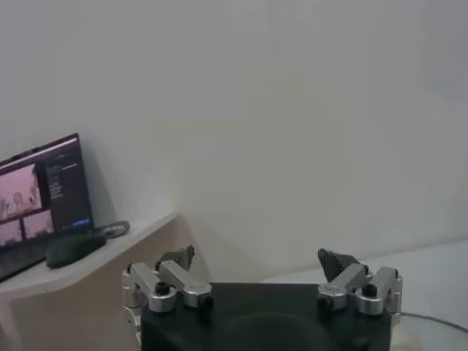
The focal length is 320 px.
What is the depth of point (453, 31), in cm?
55.5
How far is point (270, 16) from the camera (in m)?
0.629
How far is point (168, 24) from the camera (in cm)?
68.8
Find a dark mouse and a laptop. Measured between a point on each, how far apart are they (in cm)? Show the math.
Dark mouse: pixel (73, 248), depth ≈ 52.1 cm
Laptop: pixel (36, 202), depth ≈ 82.7 cm
Difference in the image plane ≈ 27.0 cm
Depth difference = 82.7 − 52.1 = 30.6 cm
Distance = √(difference in the image plane² + depth difference²) = √(27.0² + 30.6²) = 40.8 cm
